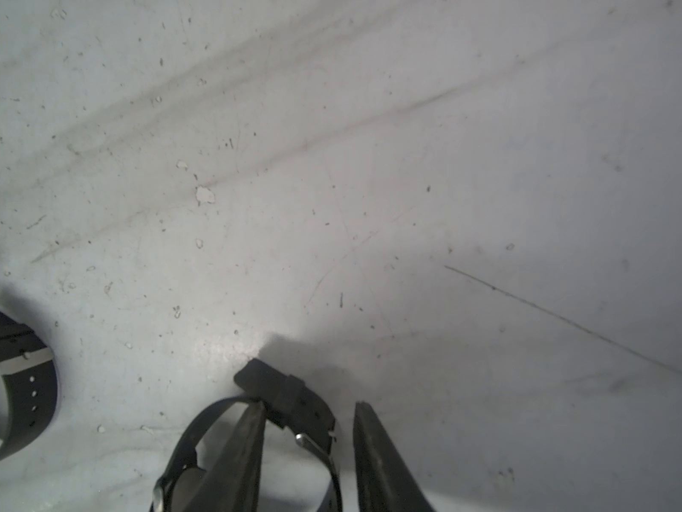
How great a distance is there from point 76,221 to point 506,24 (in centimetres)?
18.2

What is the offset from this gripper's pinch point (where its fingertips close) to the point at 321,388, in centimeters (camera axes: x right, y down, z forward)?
(0.2, -0.3, 1.7)

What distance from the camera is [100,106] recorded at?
0.114 m

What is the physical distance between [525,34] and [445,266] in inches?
2.85

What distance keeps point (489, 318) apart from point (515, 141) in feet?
0.179

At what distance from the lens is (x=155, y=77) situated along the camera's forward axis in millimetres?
111

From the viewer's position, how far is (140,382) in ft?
0.390

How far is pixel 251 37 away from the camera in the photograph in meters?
0.106

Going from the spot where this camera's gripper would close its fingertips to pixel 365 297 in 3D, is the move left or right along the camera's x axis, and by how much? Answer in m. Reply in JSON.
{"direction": "right", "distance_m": 0.019}

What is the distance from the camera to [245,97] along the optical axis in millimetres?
108

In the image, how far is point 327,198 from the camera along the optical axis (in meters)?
0.107

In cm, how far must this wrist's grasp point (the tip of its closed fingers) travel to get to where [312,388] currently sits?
1.7

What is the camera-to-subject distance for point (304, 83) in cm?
10.5

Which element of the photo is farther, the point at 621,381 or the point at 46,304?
the point at 46,304

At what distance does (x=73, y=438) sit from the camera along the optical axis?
12.5 cm

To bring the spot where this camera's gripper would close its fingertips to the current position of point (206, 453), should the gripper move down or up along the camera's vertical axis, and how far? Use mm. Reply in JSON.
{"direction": "down", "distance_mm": 28}

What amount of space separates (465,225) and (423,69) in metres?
0.051

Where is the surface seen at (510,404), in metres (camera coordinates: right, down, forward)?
(0.057, 0.047, 0.105)

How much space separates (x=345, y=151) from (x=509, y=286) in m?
0.070

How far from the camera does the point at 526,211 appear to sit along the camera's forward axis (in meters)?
0.101

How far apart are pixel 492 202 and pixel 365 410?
7.5 centimetres

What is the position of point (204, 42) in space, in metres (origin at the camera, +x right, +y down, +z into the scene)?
(-0.054, -0.079, 0.108)

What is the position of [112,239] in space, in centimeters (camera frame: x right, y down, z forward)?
(-10.1, -0.7, 11.7)

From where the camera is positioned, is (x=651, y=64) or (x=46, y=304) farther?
(x=46, y=304)
